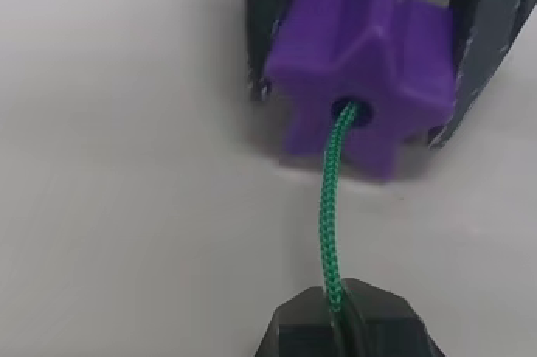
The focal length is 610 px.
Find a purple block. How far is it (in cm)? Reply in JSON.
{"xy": [357, 39], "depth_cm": 9.3}
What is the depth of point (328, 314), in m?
0.087
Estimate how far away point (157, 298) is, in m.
0.102
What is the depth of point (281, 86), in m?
0.103
